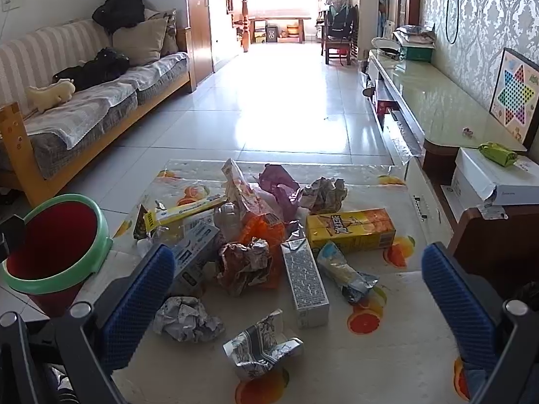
Input: What would you say the width of the grey carton at (306,279) is, in mm? A rough figure will do. Just the number.
Output: 38
Input: Please estimate how far the yellow carton at (349,228) lies from the grey carton at (306,279). [mm] A rough figure will do. Just the number.
Output: 125
Input: Nearer to camera: the low table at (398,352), or the yellow carton at (349,228)?
Output: low table
Input: In this picture, how far from the camera is the grey carton at (306,279), in mm? A rough figure will do. Just the number.
Output: 337
